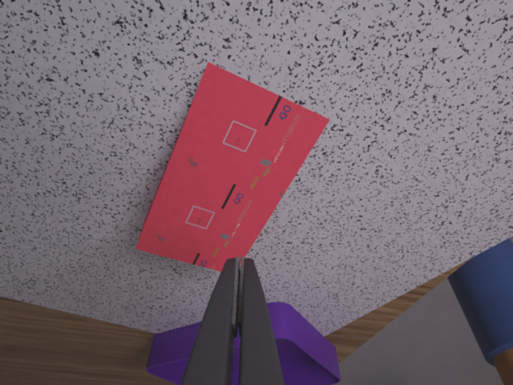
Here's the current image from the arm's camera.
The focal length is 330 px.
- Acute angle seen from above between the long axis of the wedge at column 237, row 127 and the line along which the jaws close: 62 degrees
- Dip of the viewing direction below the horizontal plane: 46 degrees
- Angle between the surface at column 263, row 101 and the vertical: 78 degrees
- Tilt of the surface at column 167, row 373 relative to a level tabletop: 90 degrees
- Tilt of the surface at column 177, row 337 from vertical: 0 degrees
